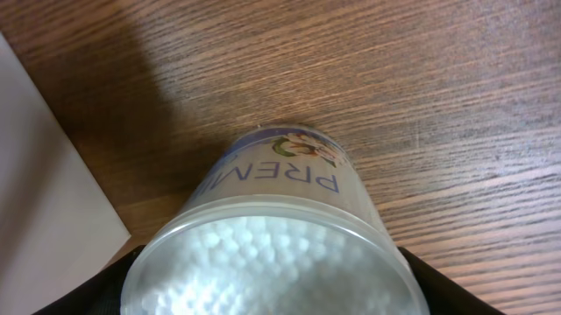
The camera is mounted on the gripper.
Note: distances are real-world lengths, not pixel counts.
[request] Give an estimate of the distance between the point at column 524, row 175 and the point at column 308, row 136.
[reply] A string stretched from the point at column 524, row 175 to the point at column 308, row 136 would measure 4.2 inches.
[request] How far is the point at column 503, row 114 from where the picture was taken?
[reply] From the lens, the point at column 503, row 114 is about 5.0 inches away.
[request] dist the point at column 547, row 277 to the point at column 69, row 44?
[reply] Between the point at column 547, row 277 and the point at column 69, row 44, the distance is 10.8 inches.
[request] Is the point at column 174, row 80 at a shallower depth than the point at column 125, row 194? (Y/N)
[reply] Y
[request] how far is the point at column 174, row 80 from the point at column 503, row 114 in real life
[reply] The straight-line distance between the point at column 503, row 114 and the point at column 174, row 80 is 6.0 inches.
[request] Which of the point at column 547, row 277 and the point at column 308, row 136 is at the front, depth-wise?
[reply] Looking at the point at column 547, row 277 and the point at column 308, row 136, the camera sits closer to the point at column 308, row 136.
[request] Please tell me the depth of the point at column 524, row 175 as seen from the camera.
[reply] The z-distance from the camera to the point at column 524, row 175 is 5.3 inches.
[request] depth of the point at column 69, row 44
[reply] Seen from the camera, the point at column 69, row 44 lies at a depth of 5.2 inches.
